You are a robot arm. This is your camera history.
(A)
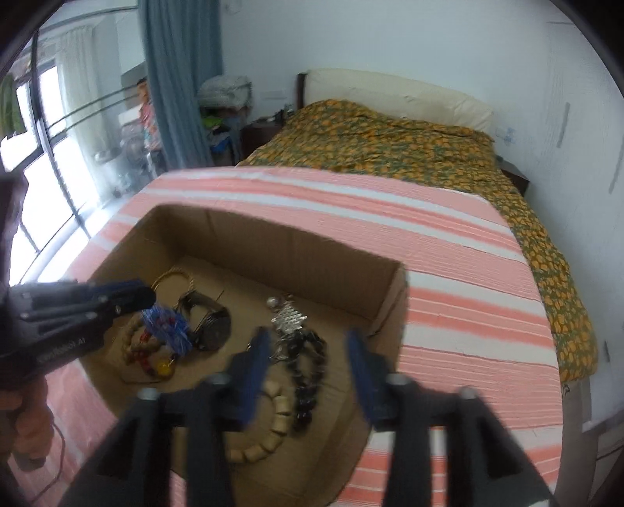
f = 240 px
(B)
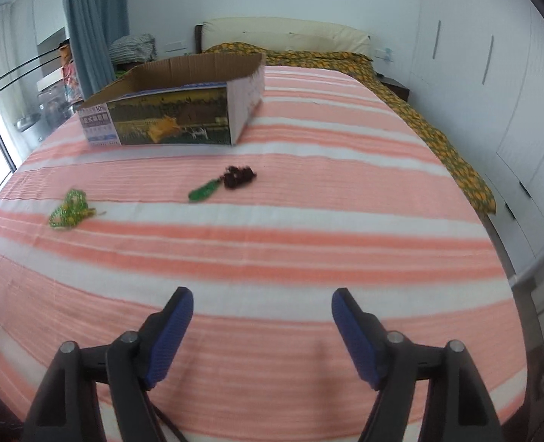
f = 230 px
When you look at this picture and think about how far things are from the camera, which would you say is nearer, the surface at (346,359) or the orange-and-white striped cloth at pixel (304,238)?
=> The surface at (346,359).
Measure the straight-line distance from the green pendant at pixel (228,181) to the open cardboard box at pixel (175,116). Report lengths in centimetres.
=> ~12.3 centimeters.
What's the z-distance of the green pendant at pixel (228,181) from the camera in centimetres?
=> ~23.0 centimeters.
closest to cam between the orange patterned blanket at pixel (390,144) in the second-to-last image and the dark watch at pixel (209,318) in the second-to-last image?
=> The dark watch.
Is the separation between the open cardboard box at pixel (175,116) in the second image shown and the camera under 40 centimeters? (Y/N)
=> Y.
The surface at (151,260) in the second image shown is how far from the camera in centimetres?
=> ~17.2 centimeters.
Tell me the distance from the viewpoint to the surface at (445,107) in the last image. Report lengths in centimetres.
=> ~156.5 centimeters.
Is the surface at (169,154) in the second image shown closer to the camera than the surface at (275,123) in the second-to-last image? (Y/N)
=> Y.
